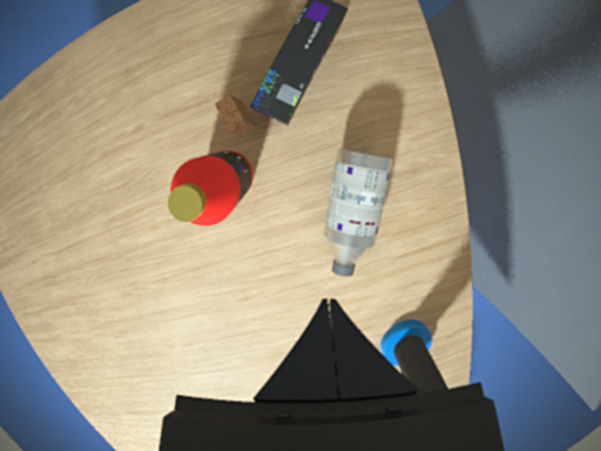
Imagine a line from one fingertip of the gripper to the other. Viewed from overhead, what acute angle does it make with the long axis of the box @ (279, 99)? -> approx. 64 degrees
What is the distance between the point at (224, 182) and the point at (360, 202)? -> approx. 0.154 metres
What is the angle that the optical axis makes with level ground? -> approx. 73 degrees
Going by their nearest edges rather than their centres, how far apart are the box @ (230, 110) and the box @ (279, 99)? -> approx. 0.011 metres
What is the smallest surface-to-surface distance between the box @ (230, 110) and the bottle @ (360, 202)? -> approx. 0.104 metres
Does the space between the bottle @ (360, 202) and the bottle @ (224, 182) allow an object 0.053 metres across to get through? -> yes
